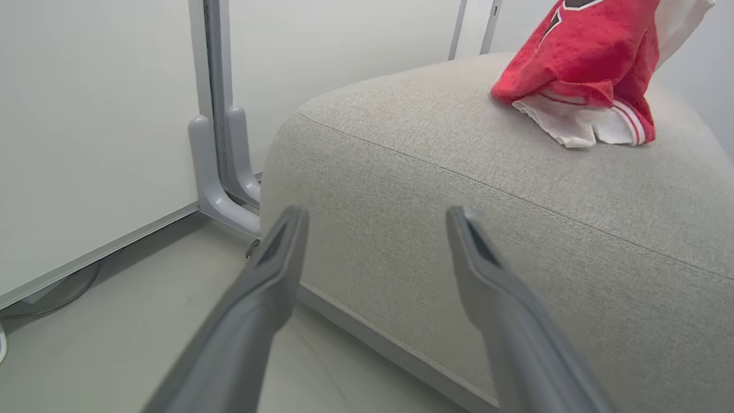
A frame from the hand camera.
Operator: Length of the straight line joining the spot at pixel <367, 184> and the red garment near <584, 44>? Report lengths in cm.
Robot: 25.9cm
Operator: From the camera's point of view, how much farther is the spot at pixel <367, 184> than the large grey fabric seat near <547, 233>? Report lengths in cm.
Robot: 8.3cm
Operator: I'd like the distance from the camera to the red garment near <584, 44>. Report lengths in cm.
Robot: 34.2cm
Operator: In terms of distance to the camera, which is greater: the spot at pixel <561, 235> or the spot at pixel <244, 187>?
Robot: the spot at pixel <244, 187>
Operator: quick q: the spot at pixel <34, 84> farther from cam than the spot at pixel <606, 233>?
Robot: yes
